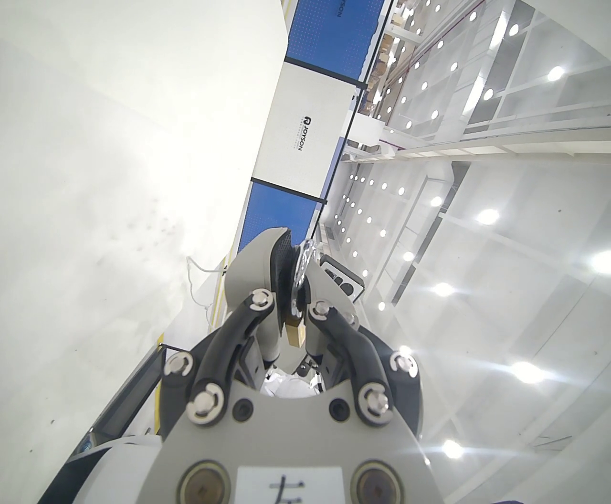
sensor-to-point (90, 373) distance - 0.2 meters
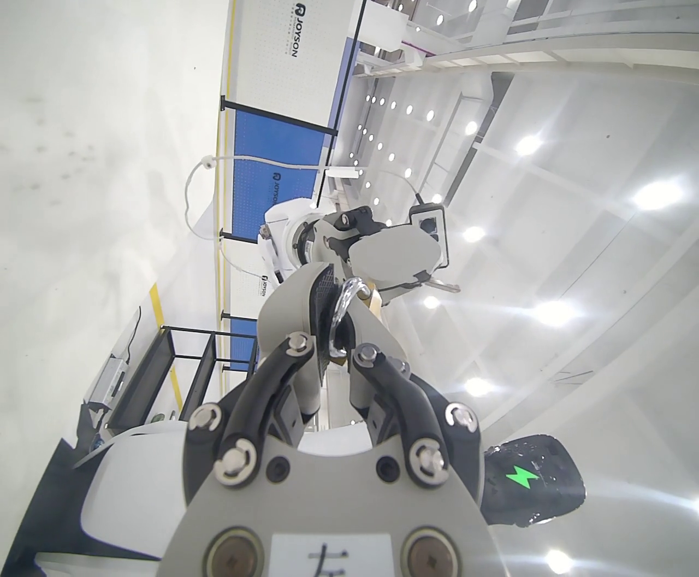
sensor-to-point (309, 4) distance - 2.0 meters
